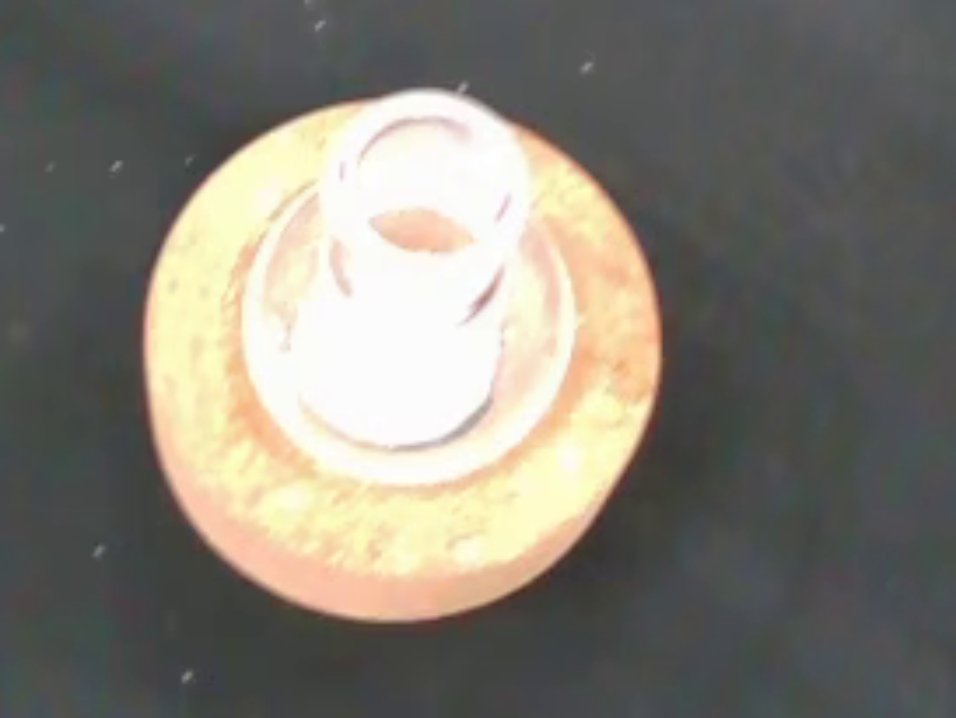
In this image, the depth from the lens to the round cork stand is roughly 31.7 centimeters.
